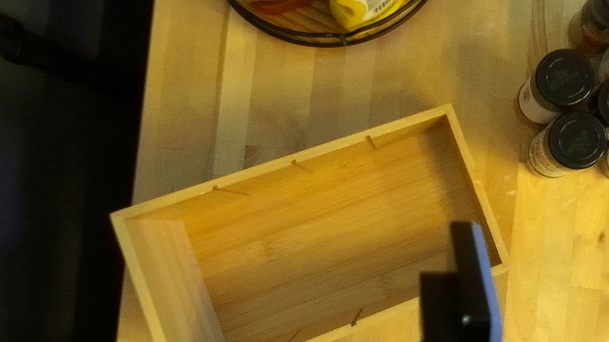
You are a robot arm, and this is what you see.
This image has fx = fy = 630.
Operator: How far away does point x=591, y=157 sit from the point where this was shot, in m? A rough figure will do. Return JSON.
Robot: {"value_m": 0.43}
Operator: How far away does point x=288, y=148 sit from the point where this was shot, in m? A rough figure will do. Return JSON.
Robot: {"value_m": 0.59}
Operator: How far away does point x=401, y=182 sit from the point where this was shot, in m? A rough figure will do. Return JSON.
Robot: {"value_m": 0.56}
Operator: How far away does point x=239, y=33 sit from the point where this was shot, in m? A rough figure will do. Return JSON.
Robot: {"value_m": 0.61}
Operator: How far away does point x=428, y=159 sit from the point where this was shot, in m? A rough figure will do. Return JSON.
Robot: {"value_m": 0.56}
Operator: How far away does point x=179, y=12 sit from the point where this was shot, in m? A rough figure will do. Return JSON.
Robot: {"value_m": 0.62}
